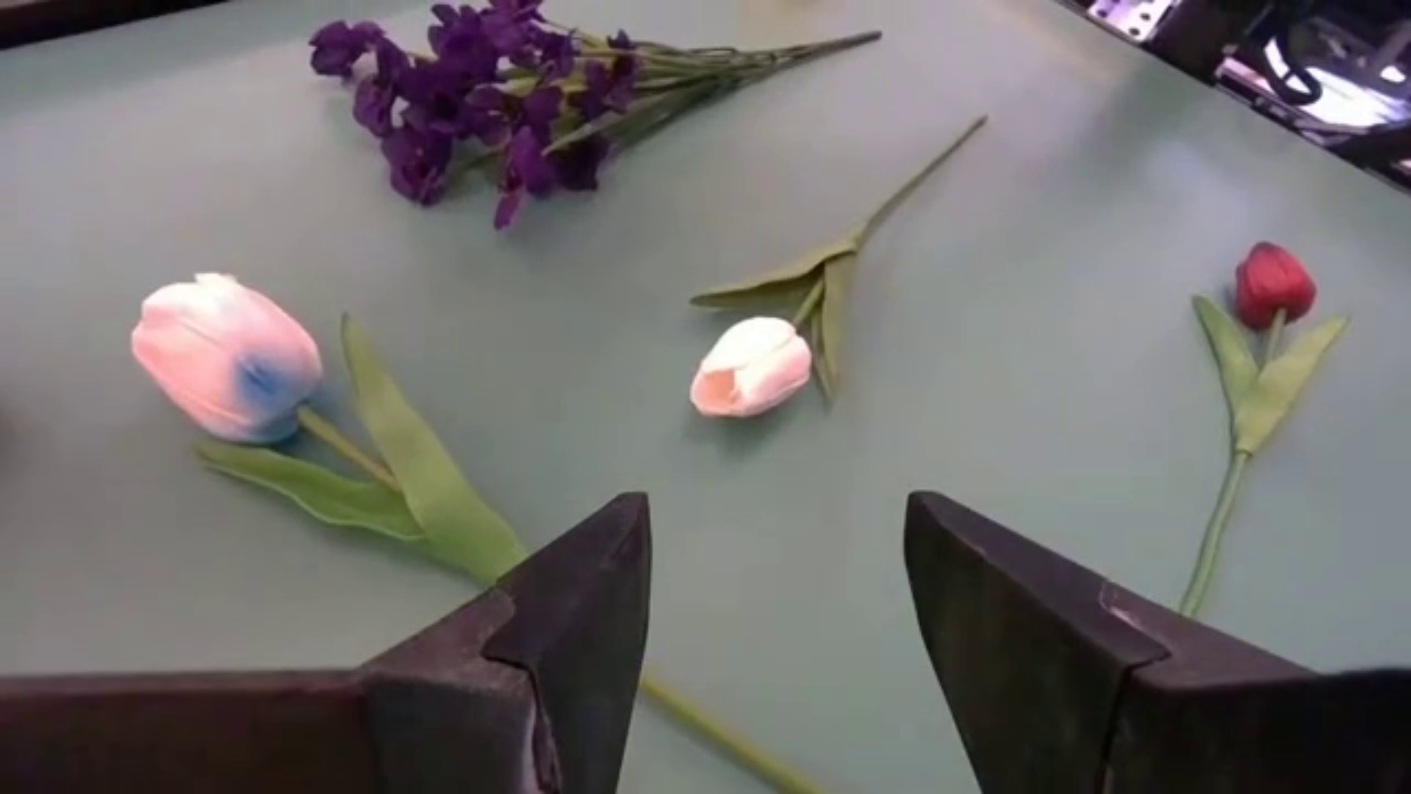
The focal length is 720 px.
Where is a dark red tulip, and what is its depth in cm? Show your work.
Location: (1275, 287)
Edges: (1241, 262), (1297, 319)
Size in the image = √((1297 − 1241)² + (319 − 262)²) = 80 px
Physical size ≈ 4.0 cm
Depth = focal length × physical size / size in the image = 720 × 4.0 / 80 = 36.0 cm
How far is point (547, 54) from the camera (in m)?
0.27
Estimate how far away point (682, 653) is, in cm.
19.4
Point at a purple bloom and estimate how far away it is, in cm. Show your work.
Location: (413, 151)
Edges: (406, 195), (421, 133)
Size in the image = √((421 − 406)² + (195 − 133)²) = 64 px
Physical size ≈ 2.4 cm
Depth = focal length × physical size / size in the image = 720 × 2.4 / 64 = 27.0 cm
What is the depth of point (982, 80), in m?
0.48
